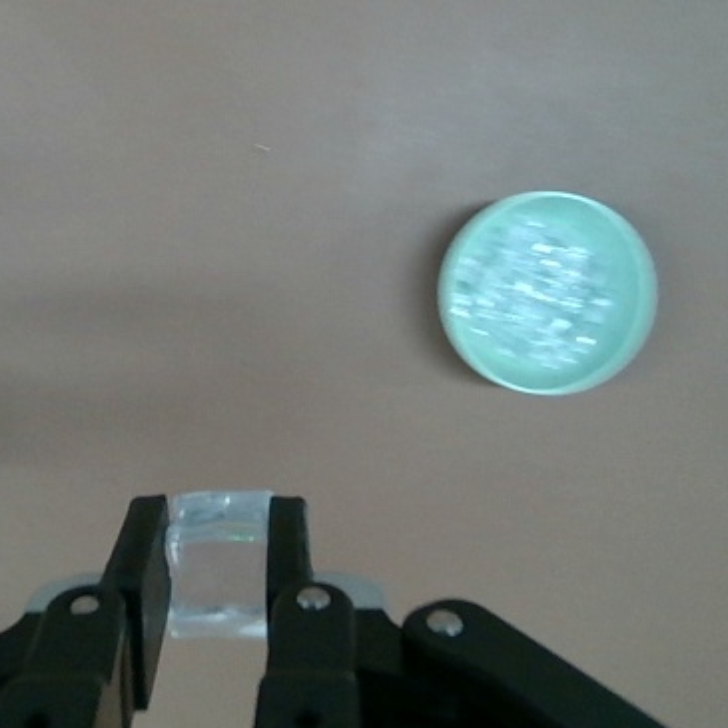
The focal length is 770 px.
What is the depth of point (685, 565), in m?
0.569
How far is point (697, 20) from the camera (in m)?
0.538
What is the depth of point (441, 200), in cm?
55.9
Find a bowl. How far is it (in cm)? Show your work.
Position in the image: (547, 292)
Opposite edges: (437, 294), (657, 294)
Span in the image = 657 - 437 = 220 px
True span ≈ 14.4 cm
Depth = focal length * true span / span in the image = 770 * 14.4 / 220 = 50.4 cm
